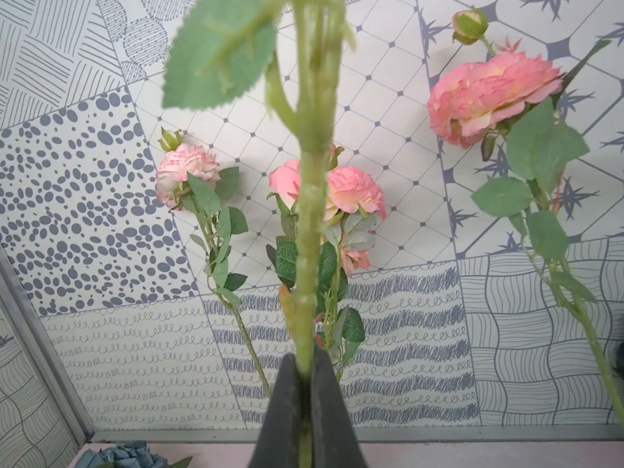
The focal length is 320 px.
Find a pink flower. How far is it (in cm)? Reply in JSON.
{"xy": [483, 93], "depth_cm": 23.7}
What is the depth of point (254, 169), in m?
0.473
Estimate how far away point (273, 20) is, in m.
0.071
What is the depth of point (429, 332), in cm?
48.3
